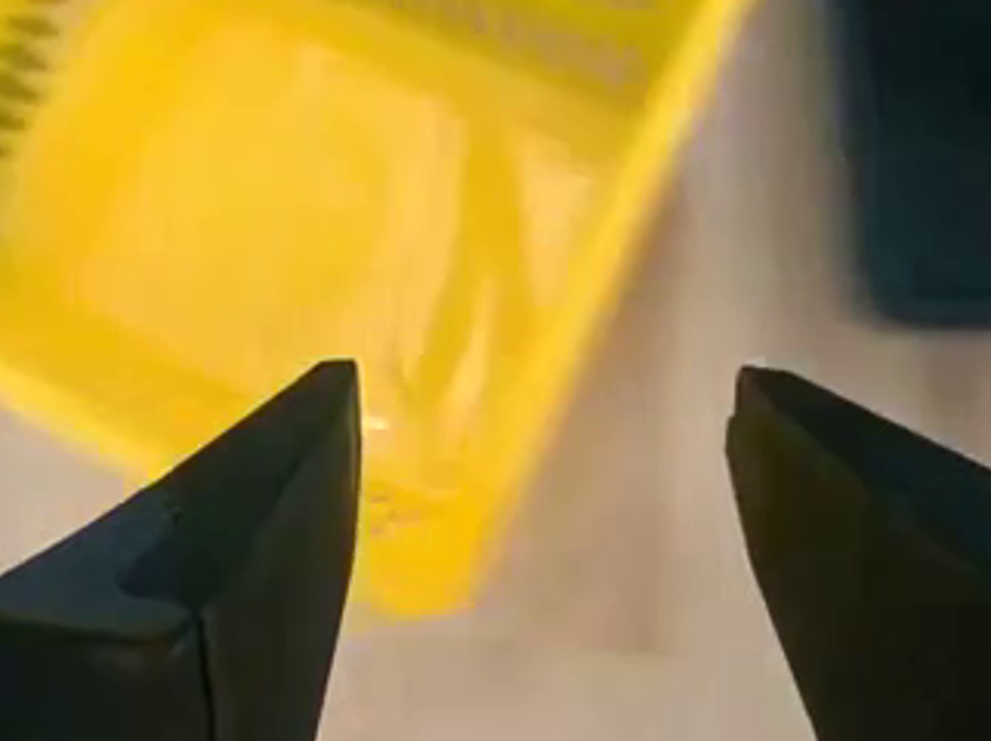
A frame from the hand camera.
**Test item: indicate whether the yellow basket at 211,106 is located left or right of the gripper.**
left

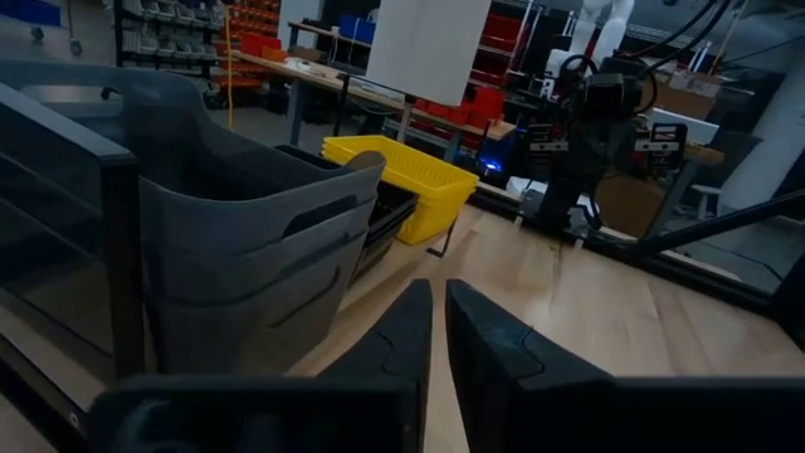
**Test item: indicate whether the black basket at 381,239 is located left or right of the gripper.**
left

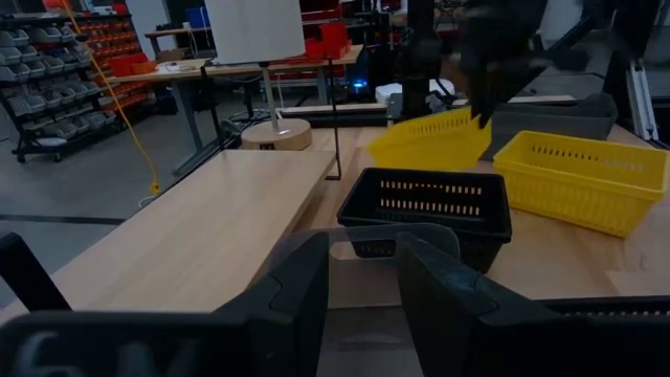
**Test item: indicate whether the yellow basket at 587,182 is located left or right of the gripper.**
right

